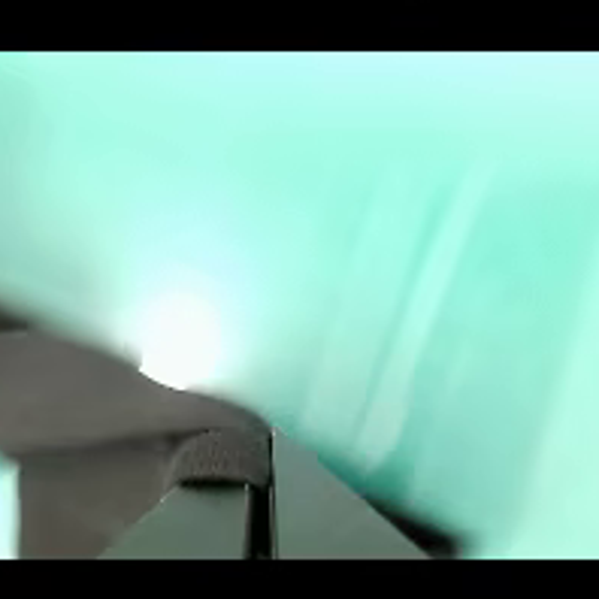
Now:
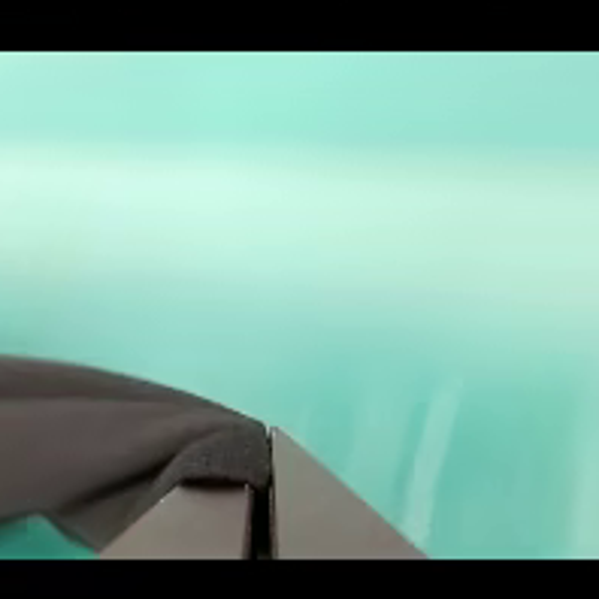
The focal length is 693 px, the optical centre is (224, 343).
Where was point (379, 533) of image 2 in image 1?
on the gripper
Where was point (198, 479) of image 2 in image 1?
on the gripper
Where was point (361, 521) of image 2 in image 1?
on the gripper
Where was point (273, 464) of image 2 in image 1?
on the gripper
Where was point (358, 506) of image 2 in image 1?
on the gripper
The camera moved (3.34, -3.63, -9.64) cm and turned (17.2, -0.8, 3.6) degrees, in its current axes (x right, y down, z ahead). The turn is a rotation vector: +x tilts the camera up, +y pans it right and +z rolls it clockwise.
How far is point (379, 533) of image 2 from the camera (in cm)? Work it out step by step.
Same point in image 1: it moves with the camera, so can't triangulate
Estimated depth ≈ 10.8 cm
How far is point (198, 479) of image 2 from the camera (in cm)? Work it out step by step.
Same point in image 1: it moves with the camera, so can't triangulate
Estimated depth ≈ 13.1 cm
